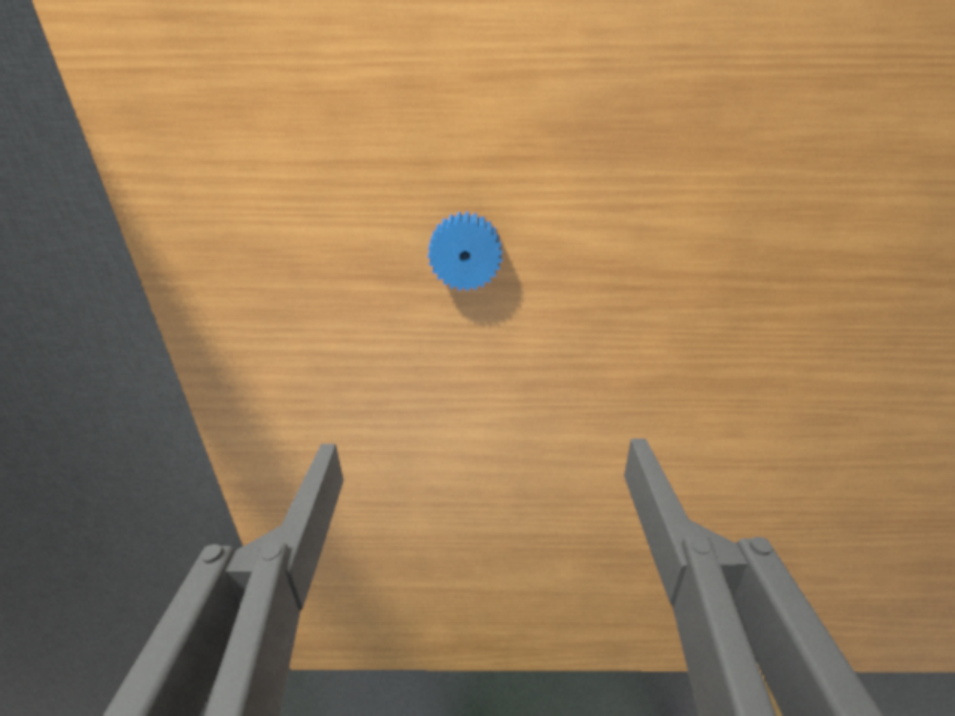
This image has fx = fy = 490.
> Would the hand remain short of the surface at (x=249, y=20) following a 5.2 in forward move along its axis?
Yes
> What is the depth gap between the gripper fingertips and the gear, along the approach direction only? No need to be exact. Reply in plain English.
The gear lies ahead of the gripper tips, along the gripper axis, by 8 in.
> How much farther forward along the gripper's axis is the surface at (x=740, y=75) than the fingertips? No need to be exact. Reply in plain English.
Ignoring sideways offset, the surface at (x=740, y=75) is ahead of the fingertips along the tool axis by 9 in.
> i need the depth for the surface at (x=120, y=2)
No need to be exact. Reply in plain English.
Seen from the camera, the surface at (x=120, y=2) lies at a depth of 11 in.
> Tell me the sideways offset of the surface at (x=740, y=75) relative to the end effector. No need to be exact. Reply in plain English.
The off-center distance of the surface at (x=740, y=75) from the gripper centerline is 6 in right.
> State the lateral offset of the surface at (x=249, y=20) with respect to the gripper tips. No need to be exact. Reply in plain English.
The lateral shift required before the jaws line up with the surface at (x=249, y=20) is 5 in left.
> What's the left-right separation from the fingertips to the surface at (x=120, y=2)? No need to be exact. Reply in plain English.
The off-center distance of the surface at (x=120, y=2) from the gripper centerline is 8 in left.
